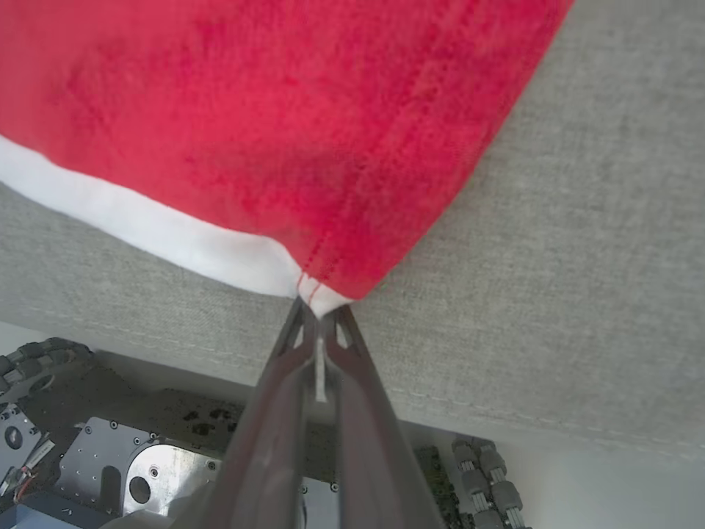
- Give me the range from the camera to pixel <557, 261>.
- Roughly 8 cm.
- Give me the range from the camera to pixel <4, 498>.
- Roughly 32 cm.
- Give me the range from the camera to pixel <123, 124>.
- Roughly 8 cm.
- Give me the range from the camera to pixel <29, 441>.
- Roughly 31 cm.
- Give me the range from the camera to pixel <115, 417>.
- Roughly 33 cm.
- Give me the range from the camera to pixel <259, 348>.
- Roughly 11 cm.
